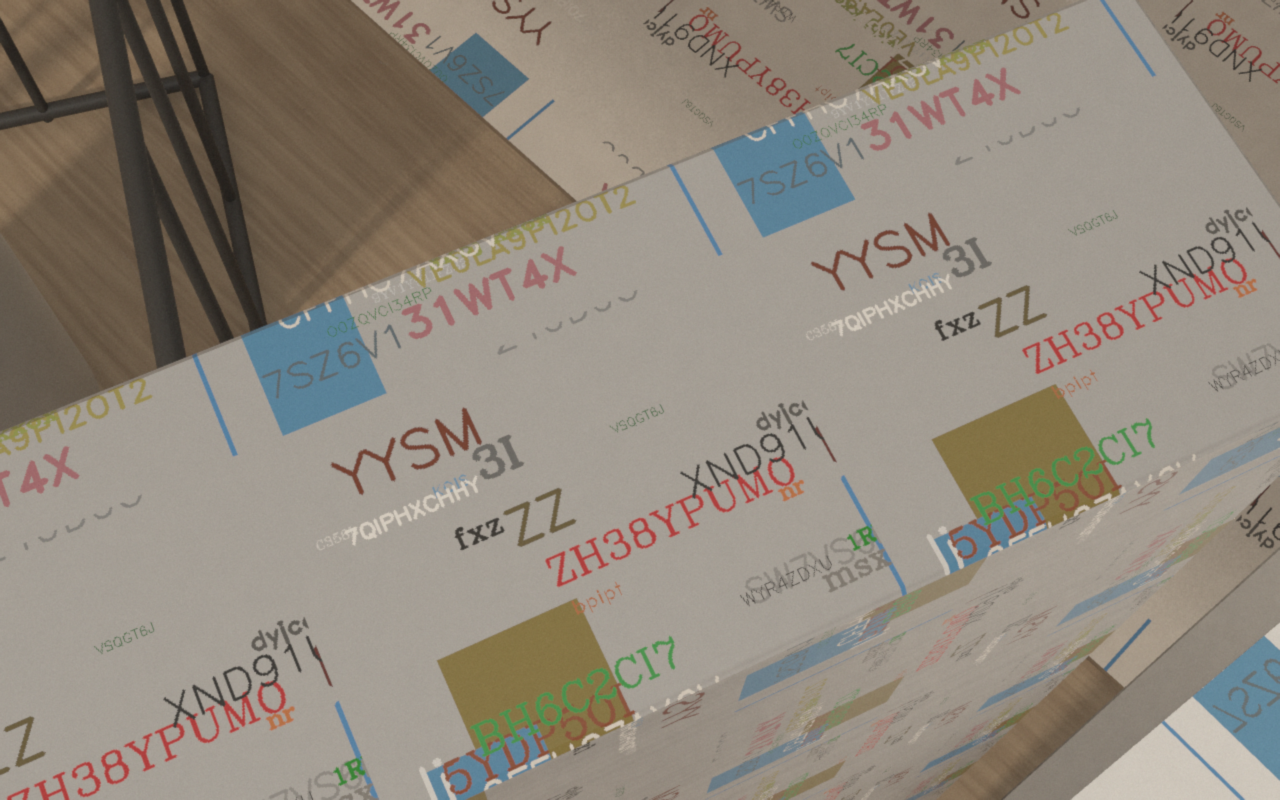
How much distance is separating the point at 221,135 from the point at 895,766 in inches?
11.85

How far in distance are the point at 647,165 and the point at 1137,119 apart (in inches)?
48.64

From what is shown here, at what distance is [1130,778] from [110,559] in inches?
9.17

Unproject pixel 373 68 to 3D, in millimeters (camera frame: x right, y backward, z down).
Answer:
(-83, -536, -104)

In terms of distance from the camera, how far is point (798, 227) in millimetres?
194

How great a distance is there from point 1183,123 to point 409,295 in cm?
9.2

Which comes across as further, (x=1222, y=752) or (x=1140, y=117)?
(x=1222, y=752)

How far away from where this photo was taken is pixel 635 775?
20.1 cm

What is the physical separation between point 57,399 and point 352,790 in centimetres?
30.5

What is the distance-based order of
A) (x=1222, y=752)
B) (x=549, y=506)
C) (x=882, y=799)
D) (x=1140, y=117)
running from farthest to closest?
(x=882, y=799)
(x=1222, y=752)
(x=1140, y=117)
(x=549, y=506)

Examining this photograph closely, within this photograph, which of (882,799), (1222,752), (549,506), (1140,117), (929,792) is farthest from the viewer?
(929,792)

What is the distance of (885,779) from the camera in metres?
0.34

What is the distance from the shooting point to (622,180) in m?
1.42

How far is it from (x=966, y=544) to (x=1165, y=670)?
6.38 inches

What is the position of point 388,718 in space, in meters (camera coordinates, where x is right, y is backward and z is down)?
(-0.025, -0.171, 0.032)

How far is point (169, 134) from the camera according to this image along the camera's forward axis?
15.47 inches

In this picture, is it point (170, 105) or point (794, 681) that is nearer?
point (794, 681)

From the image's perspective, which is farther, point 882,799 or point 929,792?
point 929,792

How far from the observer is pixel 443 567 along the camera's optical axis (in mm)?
177

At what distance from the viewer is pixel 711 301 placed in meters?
0.19

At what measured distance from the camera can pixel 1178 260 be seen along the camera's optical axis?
19.3 cm

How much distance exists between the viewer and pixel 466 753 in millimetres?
170

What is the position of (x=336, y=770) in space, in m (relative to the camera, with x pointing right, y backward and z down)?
(-0.030, -0.169, 0.037)
